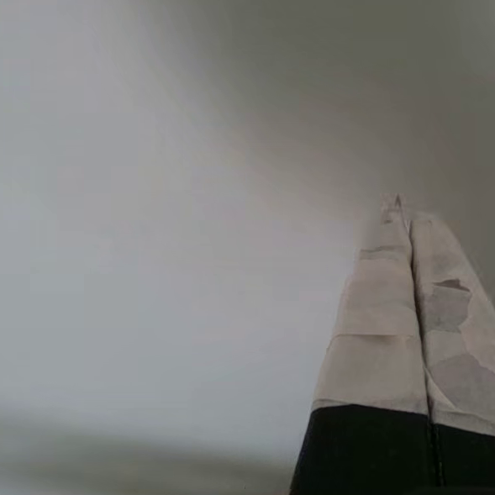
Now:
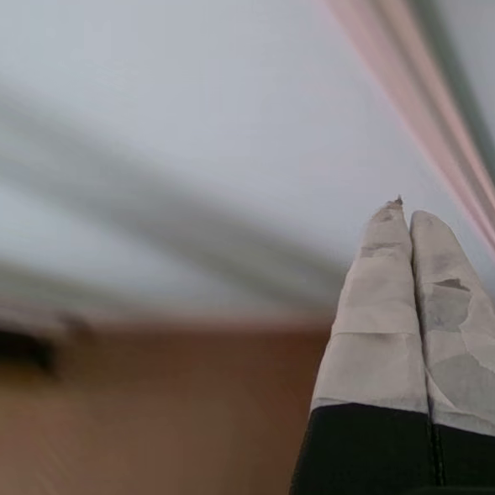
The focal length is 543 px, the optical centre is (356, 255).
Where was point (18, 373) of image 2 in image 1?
out of view
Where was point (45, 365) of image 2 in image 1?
out of view
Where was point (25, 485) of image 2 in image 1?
out of view
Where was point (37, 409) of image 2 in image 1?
out of view
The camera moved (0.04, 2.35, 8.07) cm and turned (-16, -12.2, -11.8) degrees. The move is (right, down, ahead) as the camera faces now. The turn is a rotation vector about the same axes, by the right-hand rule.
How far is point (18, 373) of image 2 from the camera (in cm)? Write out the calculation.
Match in image 1: out of view, so can't triangulate
Depth: about 108.0 cm
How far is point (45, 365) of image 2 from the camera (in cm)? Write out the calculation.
Match in image 1: out of view, so can't triangulate
Depth: about 115.2 cm
